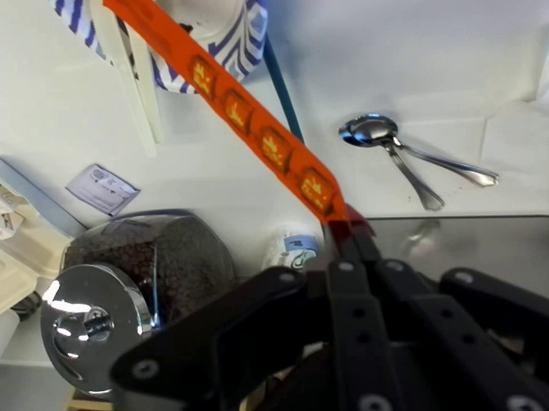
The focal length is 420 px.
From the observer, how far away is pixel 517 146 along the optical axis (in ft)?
1.205

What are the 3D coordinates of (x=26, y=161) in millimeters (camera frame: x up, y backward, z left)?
(49, -465, 278)

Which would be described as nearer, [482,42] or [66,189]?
[482,42]

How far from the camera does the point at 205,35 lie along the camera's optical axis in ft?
1.029

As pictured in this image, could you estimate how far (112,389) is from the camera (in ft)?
0.261

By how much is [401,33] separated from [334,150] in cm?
12.4

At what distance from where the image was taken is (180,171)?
0.446 m

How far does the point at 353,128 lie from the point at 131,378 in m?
0.296

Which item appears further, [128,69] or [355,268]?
[128,69]

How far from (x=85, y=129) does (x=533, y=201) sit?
17.71 inches

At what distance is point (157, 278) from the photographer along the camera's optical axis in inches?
16.85

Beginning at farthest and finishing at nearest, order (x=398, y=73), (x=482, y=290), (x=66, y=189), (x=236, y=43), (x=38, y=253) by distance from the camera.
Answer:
(x=38, y=253)
(x=66, y=189)
(x=398, y=73)
(x=236, y=43)
(x=482, y=290)

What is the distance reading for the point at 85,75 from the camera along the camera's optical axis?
36.2 centimetres

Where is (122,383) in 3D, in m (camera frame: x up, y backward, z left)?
(-0.034, -0.080, 0.029)

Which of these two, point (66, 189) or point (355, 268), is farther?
point (66, 189)

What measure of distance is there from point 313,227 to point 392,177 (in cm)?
11.5

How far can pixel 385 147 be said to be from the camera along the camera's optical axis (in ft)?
1.243

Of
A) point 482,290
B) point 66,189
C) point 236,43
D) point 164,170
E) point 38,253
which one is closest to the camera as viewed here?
point 482,290

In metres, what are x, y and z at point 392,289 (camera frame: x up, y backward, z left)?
(-0.023, -0.116, -0.032)

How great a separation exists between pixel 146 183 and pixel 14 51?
175mm

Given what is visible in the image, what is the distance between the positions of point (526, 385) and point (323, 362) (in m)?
0.037

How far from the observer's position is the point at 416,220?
0.464 m

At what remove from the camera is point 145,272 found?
426 mm
